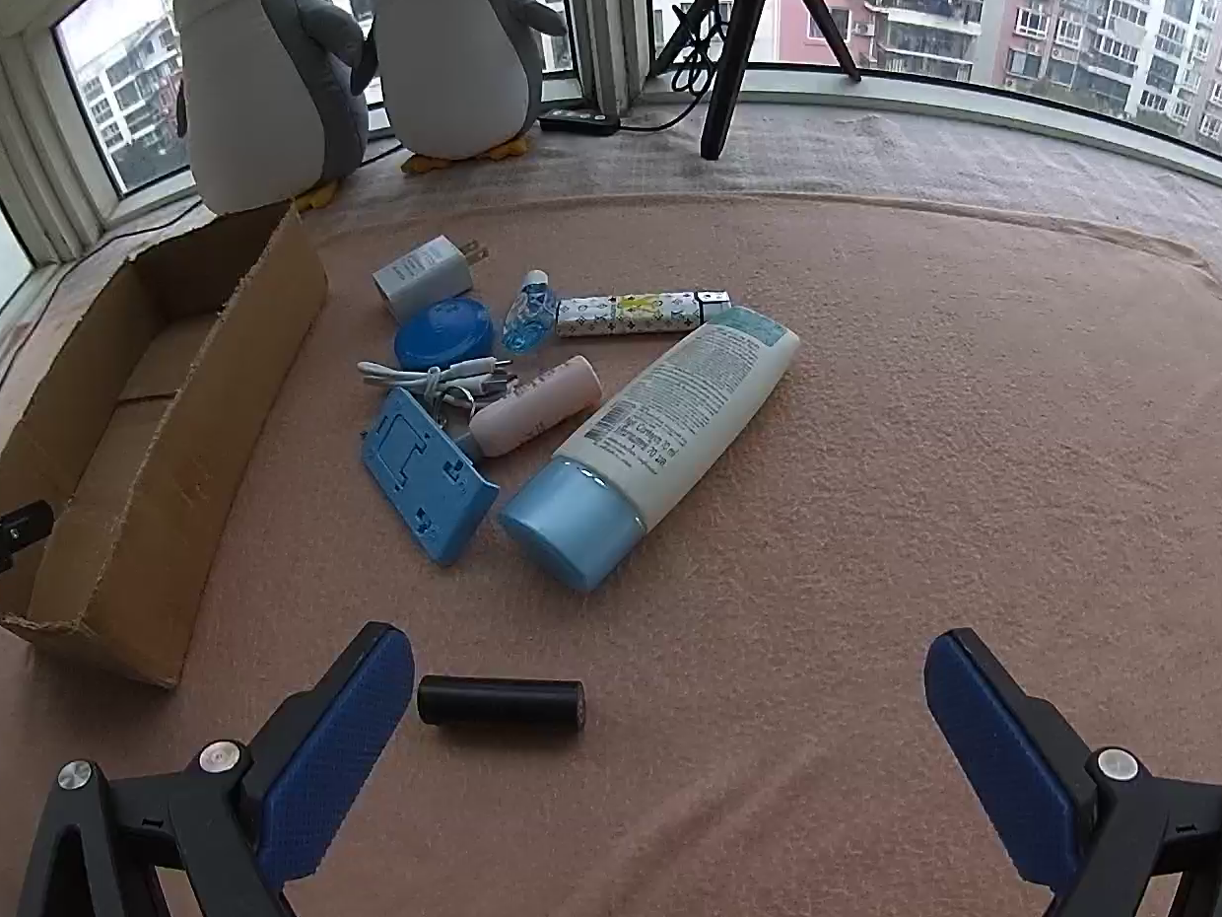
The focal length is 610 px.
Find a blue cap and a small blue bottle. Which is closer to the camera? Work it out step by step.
Blue cap: pixel (577, 527), depth ≈ 18.7 cm
Small blue bottle: pixel (528, 321), depth ≈ 25.9 cm
Comparison: 18.7 < 25.9
Answer: blue cap
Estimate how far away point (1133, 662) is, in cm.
16.7
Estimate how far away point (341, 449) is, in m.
0.247
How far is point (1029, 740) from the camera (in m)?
0.069
